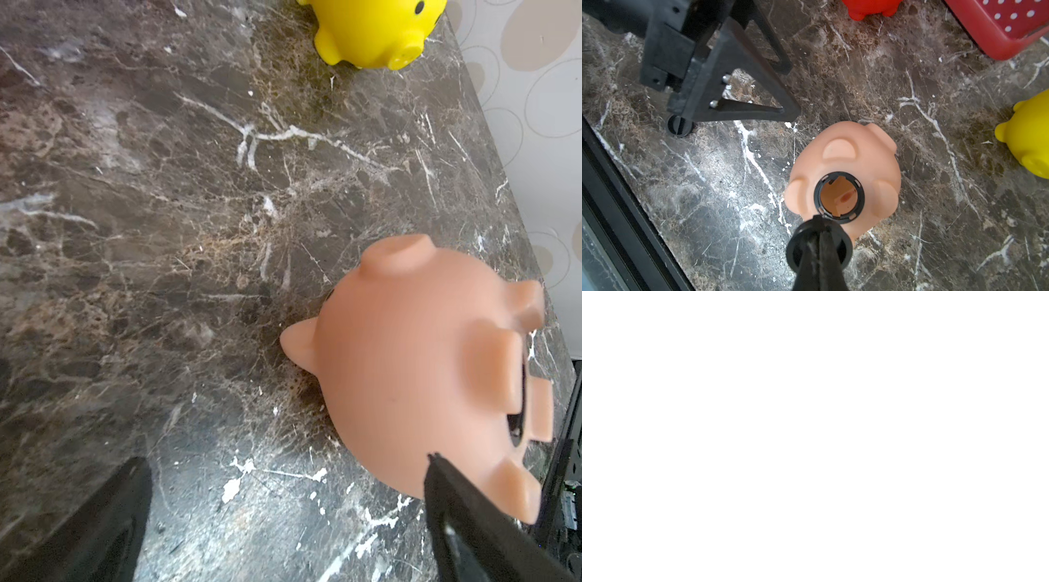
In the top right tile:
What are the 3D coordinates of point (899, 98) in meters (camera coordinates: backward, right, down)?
(-0.259, 0.126, -0.066)

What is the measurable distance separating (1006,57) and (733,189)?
42.6 cm

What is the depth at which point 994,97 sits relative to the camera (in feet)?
0.86

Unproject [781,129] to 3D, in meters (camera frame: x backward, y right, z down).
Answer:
(-0.252, -0.048, -0.022)

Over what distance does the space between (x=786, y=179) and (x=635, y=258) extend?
0.699 feet

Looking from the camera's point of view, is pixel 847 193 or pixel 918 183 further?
pixel 918 183

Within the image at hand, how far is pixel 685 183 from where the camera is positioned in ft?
0.80

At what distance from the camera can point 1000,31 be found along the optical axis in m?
0.23

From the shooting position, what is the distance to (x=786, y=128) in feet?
0.83

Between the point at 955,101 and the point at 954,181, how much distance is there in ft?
0.37

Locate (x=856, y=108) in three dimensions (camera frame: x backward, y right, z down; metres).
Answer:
(-0.257, 0.061, -0.052)

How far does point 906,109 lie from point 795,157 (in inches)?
6.98

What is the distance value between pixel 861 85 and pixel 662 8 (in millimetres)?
226

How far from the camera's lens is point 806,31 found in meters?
0.27

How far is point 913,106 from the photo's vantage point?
0.26 meters

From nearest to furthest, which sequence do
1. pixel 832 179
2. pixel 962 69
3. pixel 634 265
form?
pixel 832 179
pixel 634 265
pixel 962 69

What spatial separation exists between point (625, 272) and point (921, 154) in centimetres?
42.1

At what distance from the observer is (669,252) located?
237mm

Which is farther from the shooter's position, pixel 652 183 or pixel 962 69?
pixel 962 69

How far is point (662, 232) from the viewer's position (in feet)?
0.78

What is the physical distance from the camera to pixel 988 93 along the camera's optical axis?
0.26 metres

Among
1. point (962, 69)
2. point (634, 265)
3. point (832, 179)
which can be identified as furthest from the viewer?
point (962, 69)
